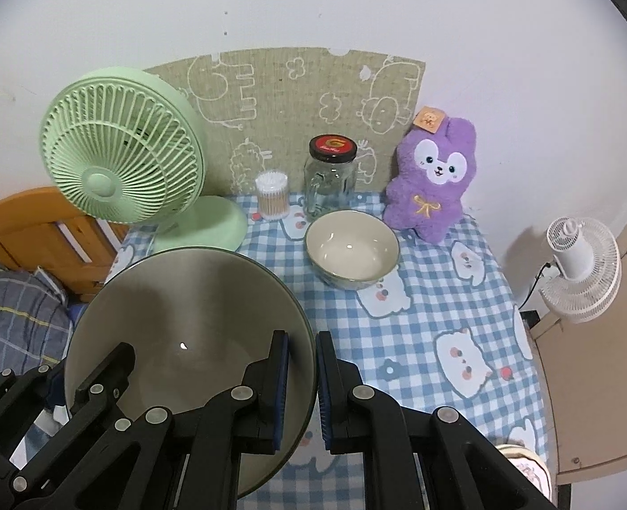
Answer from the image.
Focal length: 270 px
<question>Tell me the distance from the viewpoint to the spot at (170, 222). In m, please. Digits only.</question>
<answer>0.438</answer>
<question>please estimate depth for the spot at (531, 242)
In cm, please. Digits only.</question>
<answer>66.5</answer>
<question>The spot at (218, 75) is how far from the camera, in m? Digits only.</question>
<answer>0.339</answer>
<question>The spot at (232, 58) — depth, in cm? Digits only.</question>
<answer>32.0</answer>
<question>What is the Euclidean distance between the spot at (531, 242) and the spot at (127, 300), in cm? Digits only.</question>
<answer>96.4</answer>
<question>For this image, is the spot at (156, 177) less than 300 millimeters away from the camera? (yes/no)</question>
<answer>Yes.</answer>
